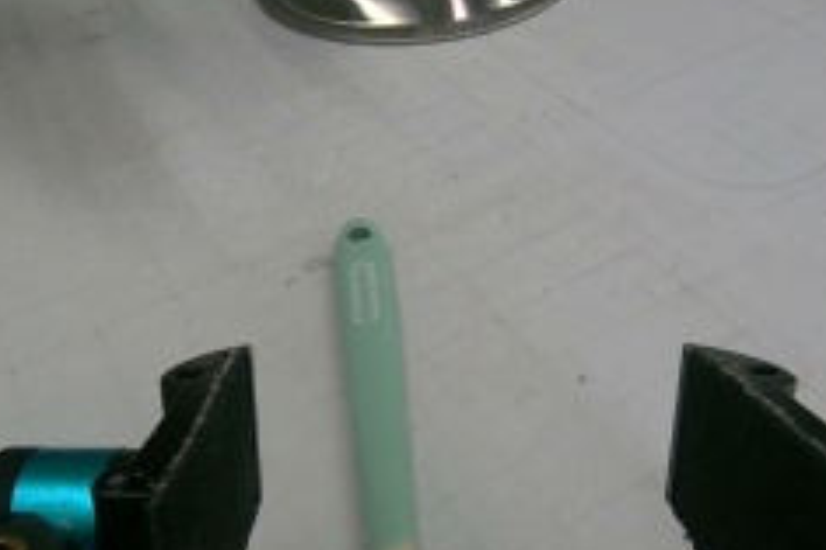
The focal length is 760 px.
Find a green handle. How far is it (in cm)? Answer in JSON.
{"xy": [365, 260], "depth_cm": 21.9}
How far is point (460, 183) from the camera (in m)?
0.242
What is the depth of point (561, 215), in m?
0.229
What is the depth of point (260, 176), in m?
0.254
